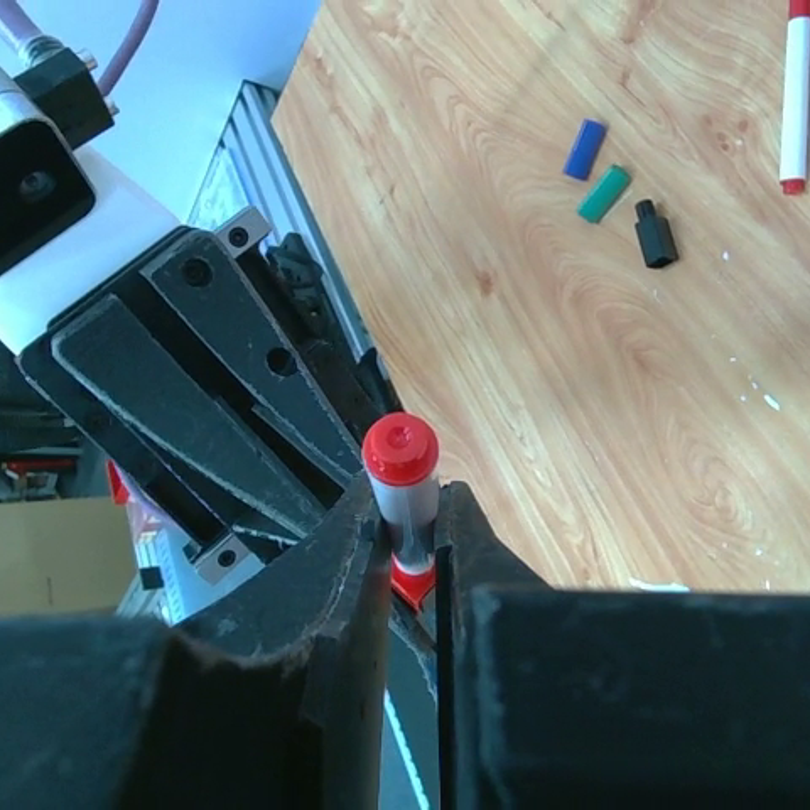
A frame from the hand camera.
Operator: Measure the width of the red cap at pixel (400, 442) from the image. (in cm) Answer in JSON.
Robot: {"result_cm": 1.1}
